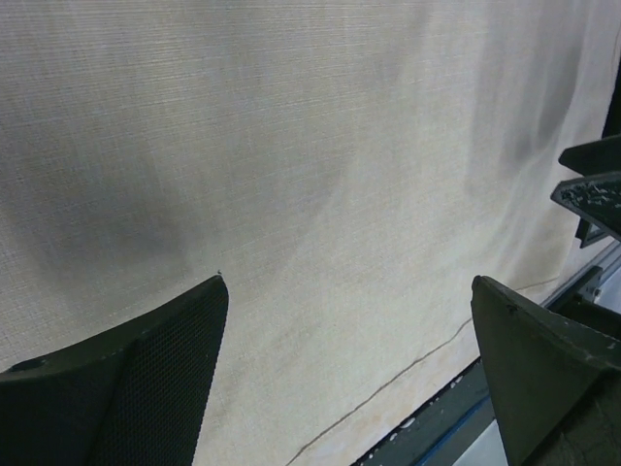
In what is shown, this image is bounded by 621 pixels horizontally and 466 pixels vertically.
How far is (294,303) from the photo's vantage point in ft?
0.667

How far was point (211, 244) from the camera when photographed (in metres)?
0.165

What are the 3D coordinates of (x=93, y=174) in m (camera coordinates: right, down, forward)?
(-0.065, -0.018, 0.132)

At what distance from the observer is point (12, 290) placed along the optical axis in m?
0.130

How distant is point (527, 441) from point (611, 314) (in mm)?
451

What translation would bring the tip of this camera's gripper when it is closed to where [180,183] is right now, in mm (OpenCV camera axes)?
(-58, -36, 1)

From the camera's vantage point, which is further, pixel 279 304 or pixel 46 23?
pixel 279 304

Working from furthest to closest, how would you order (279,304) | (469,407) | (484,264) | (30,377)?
(469,407), (484,264), (279,304), (30,377)

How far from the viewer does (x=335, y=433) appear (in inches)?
10.45

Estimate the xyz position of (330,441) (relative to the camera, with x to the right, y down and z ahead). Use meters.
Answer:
(0.013, 0.132, 0.265)

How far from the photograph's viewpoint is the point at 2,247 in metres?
0.125

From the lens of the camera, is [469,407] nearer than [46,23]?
No

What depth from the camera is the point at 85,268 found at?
140 millimetres

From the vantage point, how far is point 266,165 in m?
0.168

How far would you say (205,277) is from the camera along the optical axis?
0.553 feet

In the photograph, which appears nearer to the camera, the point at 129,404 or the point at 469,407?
the point at 129,404

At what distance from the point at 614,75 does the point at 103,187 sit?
427mm

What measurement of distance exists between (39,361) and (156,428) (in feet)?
0.099

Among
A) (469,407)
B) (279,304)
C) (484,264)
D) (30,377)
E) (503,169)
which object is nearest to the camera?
(30,377)

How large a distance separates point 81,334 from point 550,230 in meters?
0.389

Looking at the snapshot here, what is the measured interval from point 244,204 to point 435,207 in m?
0.130

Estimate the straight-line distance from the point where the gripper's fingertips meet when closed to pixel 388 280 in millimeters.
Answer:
102

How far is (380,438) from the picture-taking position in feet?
1.004

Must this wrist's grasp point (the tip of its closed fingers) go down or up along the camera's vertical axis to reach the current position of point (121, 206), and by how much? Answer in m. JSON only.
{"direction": "up", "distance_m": 0.028}

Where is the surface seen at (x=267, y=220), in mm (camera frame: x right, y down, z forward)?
(-17, -5, 177)

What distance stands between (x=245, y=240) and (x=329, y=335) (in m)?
0.084

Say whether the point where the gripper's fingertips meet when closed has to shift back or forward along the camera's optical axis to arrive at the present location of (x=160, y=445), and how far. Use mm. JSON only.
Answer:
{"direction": "back", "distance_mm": 48}
